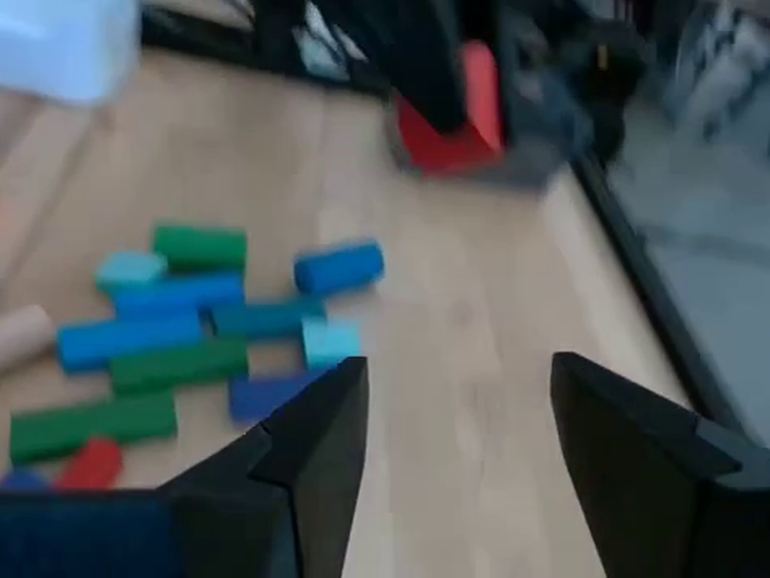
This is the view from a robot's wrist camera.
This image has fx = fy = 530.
If this photo were flipped top-to-bottom, would the green bar at pixel (197, 249) appear to the left or right of the green block at pixel (52, 432)?
a) right
b) left
Answer: a
Reading the image line by line, starting at the top like a page of text, which of the red block at pixel (93, 471) or the green bar at pixel (197, 249) comes later?
a) the red block
b) the green bar
Answer: a
In the picture, if the green bar at pixel (197, 249) slid a little to the right, would the sideways gap between the green bar at pixel (197, 249) and the green block at pixel (52, 432) widen?
a) yes
b) no
Answer: a
